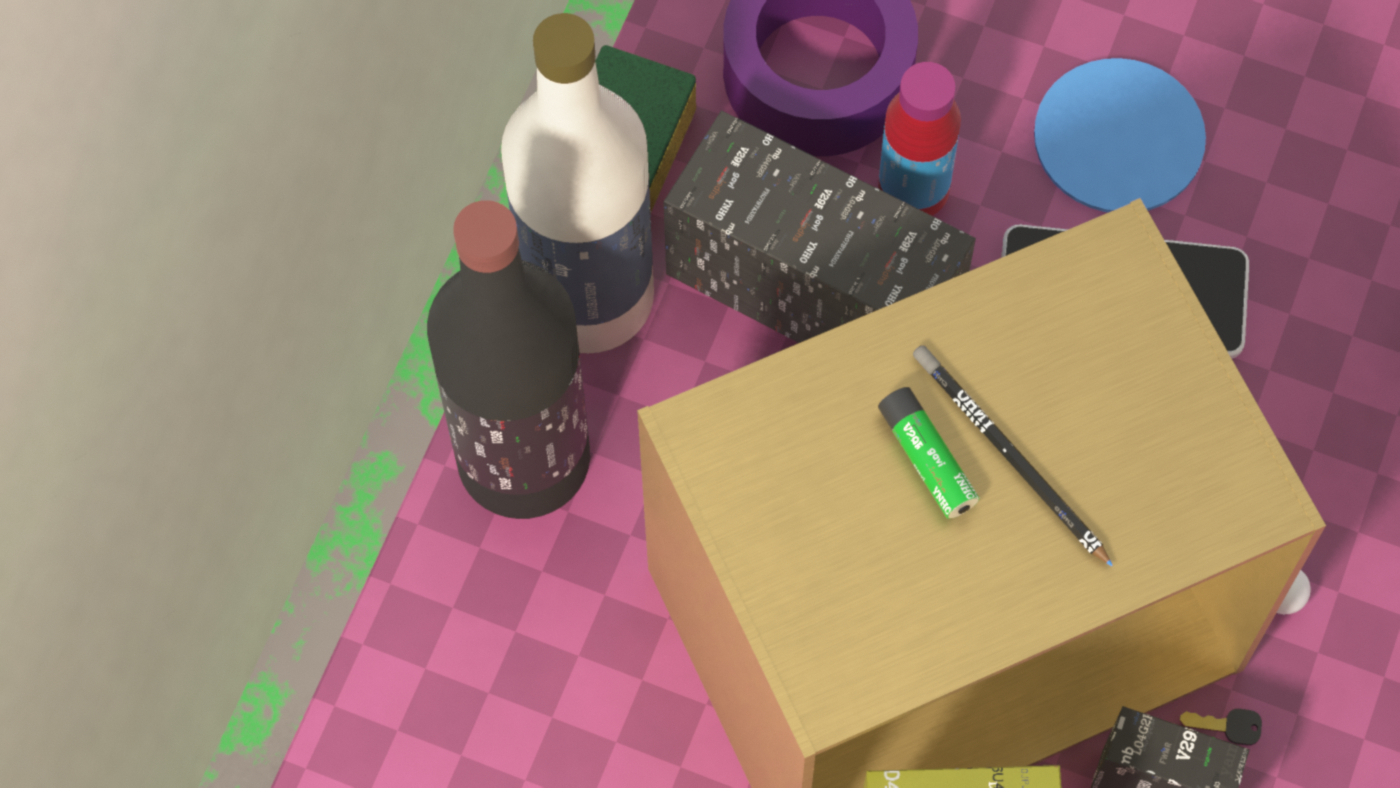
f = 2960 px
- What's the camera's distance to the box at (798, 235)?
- about 1.62 m
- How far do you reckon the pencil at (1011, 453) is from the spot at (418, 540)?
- about 0.40 m
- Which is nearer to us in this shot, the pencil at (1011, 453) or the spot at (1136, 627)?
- the pencil at (1011, 453)
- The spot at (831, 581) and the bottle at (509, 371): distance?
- about 0.20 m
